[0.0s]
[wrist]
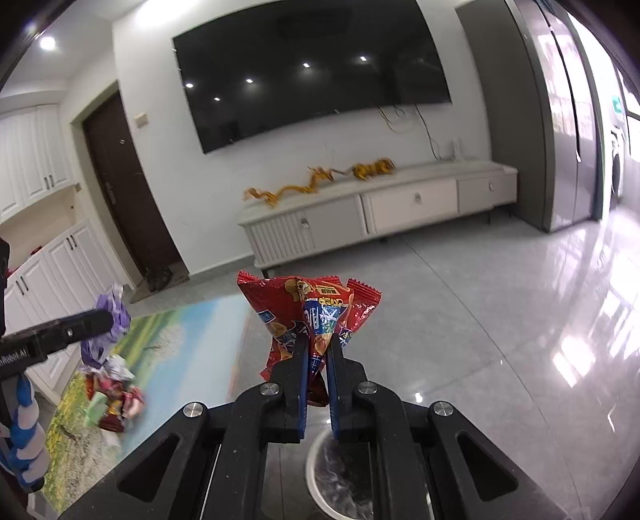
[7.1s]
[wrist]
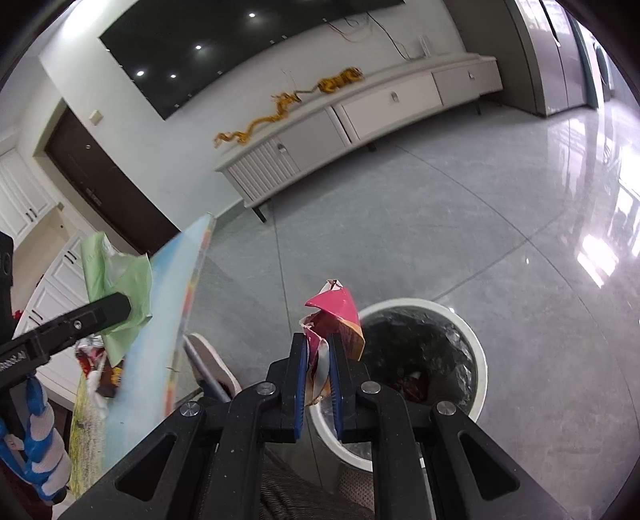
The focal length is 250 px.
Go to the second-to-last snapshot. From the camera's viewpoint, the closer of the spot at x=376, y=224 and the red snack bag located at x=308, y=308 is the red snack bag located at x=308, y=308.
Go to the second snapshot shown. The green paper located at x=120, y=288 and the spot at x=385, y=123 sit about 130.8 cm from each other.
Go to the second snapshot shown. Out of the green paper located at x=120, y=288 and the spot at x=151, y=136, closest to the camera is the green paper located at x=120, y=288.
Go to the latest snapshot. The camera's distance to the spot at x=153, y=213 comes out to 194.6 cm.
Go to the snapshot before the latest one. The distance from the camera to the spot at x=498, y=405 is 50.7 cm.
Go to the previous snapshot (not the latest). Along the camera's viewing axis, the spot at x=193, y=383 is 32.1 cm out.
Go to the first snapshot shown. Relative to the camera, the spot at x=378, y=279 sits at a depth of 116.1 cm.
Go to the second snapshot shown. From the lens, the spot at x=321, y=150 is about 108.9 cm away.
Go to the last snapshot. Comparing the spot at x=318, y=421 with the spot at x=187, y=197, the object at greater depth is the spot at x=187, y=197.
